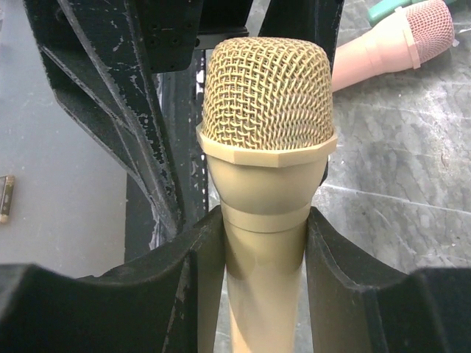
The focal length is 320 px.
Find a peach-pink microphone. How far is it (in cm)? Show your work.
Position in the image: (411, 37)
Edge pixels: (382, 20), (396, 71)
Size in the image = sqrt((396 - 382)**2 + (71 - 20)**2) = 53 px
True size ~ 4.1 cm
Distance = focal length * true size / size in the image = 320 * 4.1 / 53 = 24.8 cm
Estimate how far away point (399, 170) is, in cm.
26.4
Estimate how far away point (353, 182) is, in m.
0.28
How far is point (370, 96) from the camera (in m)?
0.29
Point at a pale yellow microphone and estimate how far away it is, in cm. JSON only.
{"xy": [266, 129], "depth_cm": 9.3}
